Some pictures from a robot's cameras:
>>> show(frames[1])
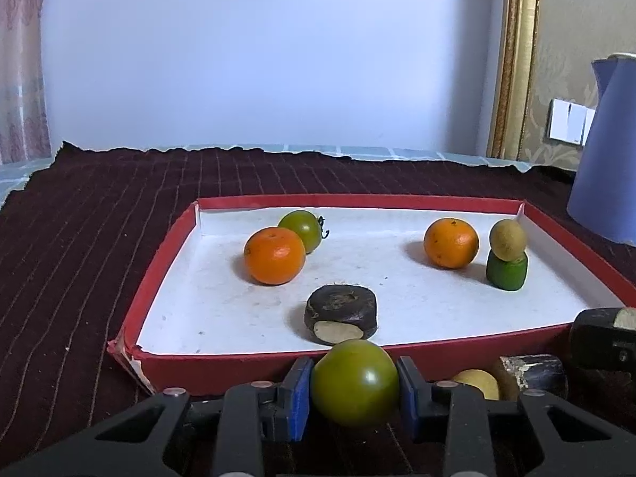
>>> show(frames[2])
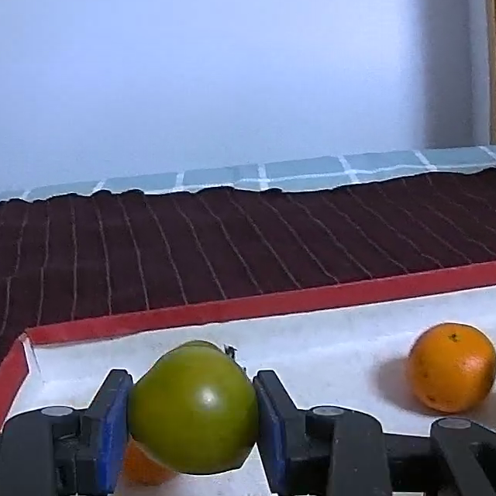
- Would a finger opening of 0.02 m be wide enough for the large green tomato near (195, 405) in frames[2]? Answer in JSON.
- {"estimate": false}
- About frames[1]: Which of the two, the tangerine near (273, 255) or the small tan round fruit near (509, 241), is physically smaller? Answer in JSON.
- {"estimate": "small tan round fruit"}
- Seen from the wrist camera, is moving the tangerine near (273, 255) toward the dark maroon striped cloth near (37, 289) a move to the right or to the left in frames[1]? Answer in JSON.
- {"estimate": "left"}
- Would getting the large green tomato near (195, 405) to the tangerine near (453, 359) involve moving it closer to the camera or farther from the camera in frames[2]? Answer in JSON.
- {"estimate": "farther"}
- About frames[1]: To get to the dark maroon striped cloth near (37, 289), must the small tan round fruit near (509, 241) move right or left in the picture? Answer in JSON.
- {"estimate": "left"}
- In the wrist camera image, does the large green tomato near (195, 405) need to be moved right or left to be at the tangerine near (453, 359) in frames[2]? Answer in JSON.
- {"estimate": "right"}
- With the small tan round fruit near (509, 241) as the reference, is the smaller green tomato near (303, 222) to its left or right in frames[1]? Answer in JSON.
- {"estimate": "left"}
